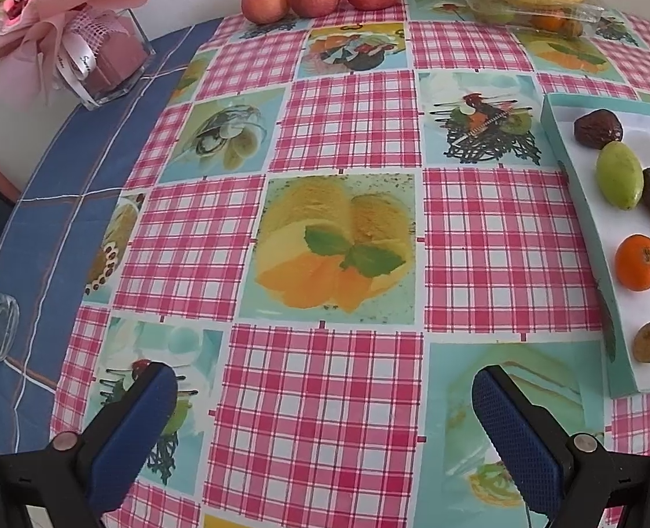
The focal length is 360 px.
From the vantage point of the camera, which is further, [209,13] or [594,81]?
[209,13]

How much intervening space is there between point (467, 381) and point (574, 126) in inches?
8.37

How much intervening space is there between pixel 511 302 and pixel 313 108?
23.2 centimetres

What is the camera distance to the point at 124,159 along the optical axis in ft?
1.13

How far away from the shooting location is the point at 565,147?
19.4 cm

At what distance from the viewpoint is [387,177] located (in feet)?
0.82

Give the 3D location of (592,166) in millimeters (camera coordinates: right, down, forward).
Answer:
(206, -74, 210)

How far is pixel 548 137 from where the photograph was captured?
23.0 centimetres

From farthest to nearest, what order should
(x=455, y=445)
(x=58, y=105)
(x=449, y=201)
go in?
(x=58, y=105) > (x=449, y=201) > (x=455, y=445)

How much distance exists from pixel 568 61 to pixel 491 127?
0.508ft

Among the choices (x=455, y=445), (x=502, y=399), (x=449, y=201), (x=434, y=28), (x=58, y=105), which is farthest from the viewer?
(x=58, y=105)

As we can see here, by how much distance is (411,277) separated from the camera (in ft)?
0.70

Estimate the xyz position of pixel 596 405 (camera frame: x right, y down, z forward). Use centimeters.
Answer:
(15.6, 8.2, 14.9)

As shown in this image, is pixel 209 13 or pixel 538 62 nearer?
pixel 538 62

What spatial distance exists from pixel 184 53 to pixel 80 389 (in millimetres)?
468

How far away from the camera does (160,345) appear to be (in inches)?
9.05

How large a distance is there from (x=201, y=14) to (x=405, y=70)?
1.368ft

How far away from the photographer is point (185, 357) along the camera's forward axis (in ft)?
0.73

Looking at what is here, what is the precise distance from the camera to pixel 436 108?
0.27 metres

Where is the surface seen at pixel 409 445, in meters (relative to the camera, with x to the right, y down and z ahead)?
(0.045, 0.096, 0.168)

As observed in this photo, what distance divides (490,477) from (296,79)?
36.6 centimetres

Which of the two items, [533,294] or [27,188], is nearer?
[533,294]

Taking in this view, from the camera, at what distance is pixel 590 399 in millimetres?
152
